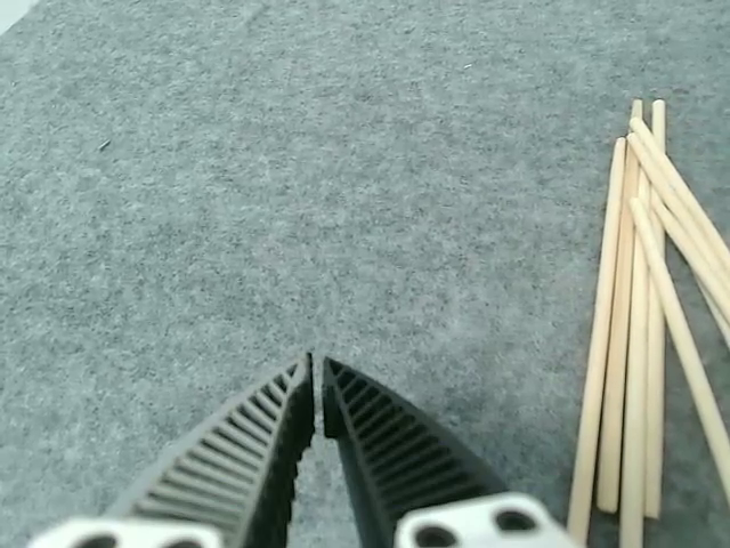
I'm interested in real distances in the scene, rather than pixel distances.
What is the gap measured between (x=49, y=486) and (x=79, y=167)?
6.15 inches

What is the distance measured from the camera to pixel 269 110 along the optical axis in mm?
257

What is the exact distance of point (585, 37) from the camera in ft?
0.80

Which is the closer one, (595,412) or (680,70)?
(595,412)

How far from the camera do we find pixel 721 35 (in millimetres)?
229

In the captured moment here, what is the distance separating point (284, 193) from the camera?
0.23 metres

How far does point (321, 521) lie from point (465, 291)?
9.2 centimetres

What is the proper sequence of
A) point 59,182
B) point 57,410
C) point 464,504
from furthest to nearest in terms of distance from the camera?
1. point 59,182
2. point 57,410
3. point 464,504

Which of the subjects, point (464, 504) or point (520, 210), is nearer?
point (464, 504)

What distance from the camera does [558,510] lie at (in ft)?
0.50

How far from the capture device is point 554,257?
189 millimetres

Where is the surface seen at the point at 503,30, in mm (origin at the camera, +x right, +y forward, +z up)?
(70, 256, 124)

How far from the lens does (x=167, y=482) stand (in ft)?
0.28

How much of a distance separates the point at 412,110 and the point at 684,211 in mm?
121

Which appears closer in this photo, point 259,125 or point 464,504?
point 464,504

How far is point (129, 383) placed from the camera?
199mm

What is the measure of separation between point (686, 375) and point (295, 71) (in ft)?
0.72

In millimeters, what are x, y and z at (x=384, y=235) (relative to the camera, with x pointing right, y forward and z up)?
(9, 209, 18)

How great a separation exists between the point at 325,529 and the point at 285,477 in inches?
2.78

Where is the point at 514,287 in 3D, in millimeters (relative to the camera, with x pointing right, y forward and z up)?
(55, 186, -2)

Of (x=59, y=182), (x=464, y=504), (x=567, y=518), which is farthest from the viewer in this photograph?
(x=59, y=182)

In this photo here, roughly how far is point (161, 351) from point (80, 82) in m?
0.19

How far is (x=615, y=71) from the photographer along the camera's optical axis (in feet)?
0.76
